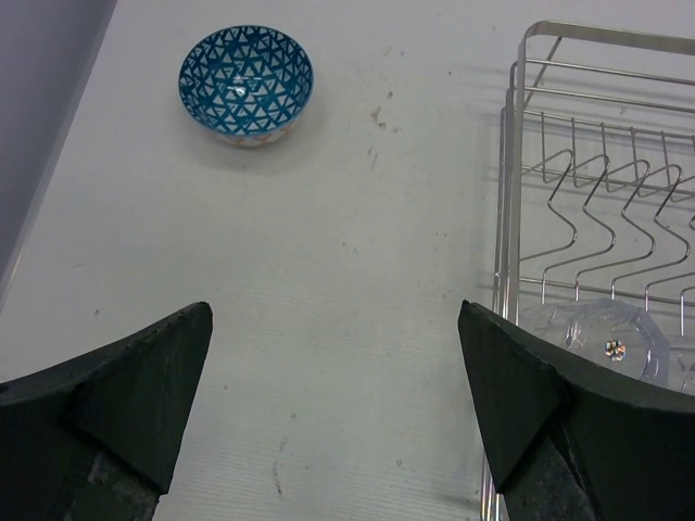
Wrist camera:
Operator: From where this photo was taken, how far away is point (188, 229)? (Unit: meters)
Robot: Somewhere near 0.385 meters.
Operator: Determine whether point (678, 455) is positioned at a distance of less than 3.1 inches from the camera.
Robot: Yep.
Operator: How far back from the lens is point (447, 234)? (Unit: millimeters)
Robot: Depth: 394 millimeters.
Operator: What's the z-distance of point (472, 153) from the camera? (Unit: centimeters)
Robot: It's 41.8 centimeters away.
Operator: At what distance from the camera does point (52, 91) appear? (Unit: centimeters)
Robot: It's roughly 42.0 centimeters from the lens.
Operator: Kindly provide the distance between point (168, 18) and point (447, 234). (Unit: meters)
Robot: About 0.375 meters, straight-line.
